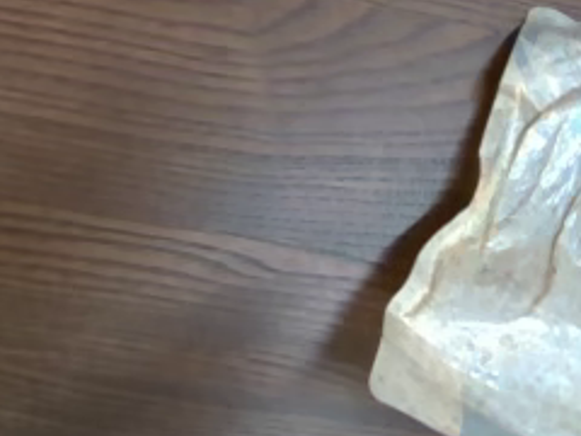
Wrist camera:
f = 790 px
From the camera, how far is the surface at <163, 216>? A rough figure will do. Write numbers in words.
three hundred seventy-two millimetres

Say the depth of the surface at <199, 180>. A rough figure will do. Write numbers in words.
three hundred seventy-five millimetres

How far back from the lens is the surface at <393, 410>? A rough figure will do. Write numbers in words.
three hundred seventy-eight millimetres

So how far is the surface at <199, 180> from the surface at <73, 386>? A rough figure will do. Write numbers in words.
one hundred twelve millimetres

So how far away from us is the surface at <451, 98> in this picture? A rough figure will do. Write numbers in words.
three hundred ninety millimetres

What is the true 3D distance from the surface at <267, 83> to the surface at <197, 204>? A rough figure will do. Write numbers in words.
sixty-seven millimetres

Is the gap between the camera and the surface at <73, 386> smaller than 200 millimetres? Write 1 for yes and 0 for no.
0

